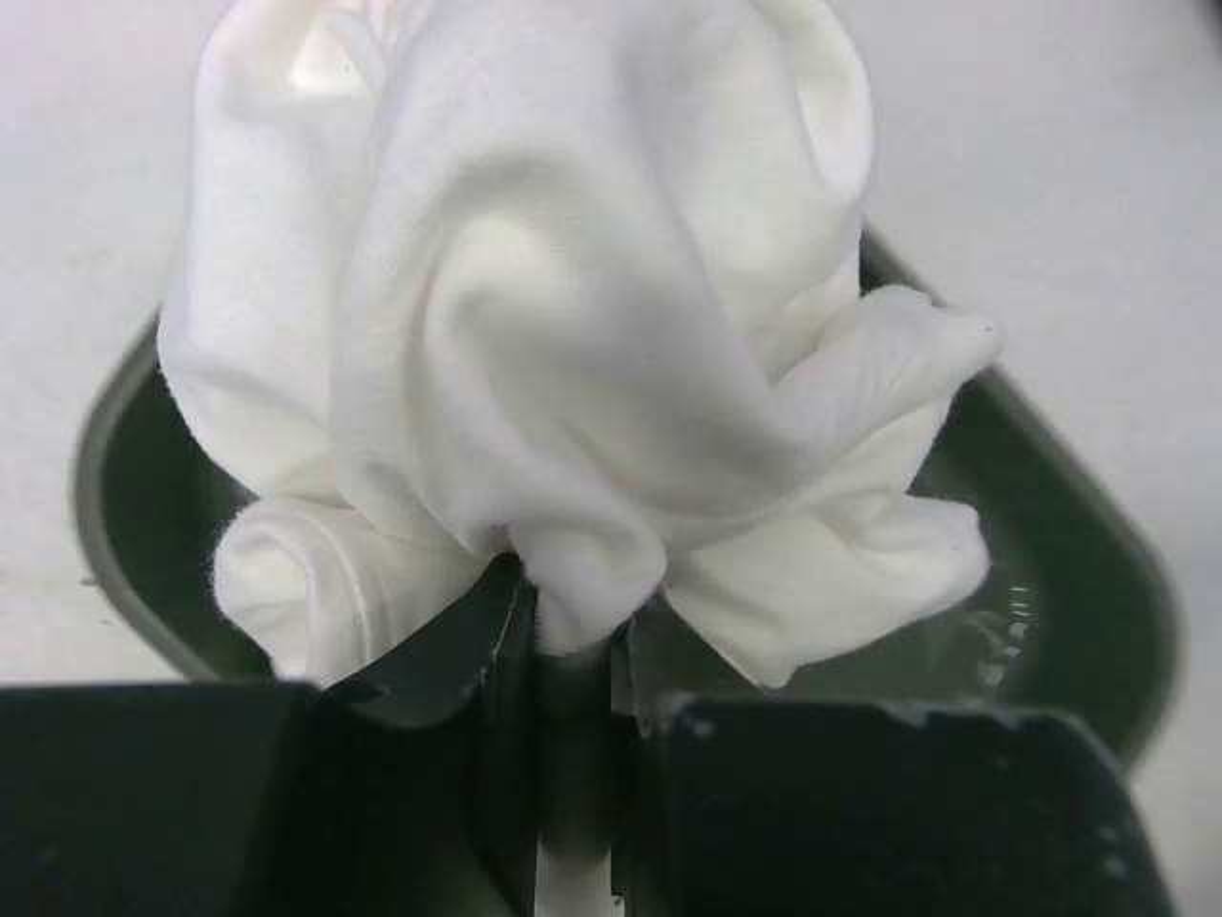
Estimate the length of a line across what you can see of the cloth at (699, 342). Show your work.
True size ≈ 15.3 cm
Edge pixels: (159, 342), (997, 342)
Size in pixels = 997 - 159 = 838 px
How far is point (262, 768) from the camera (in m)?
0.031
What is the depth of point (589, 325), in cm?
10.5
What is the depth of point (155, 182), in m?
0.268
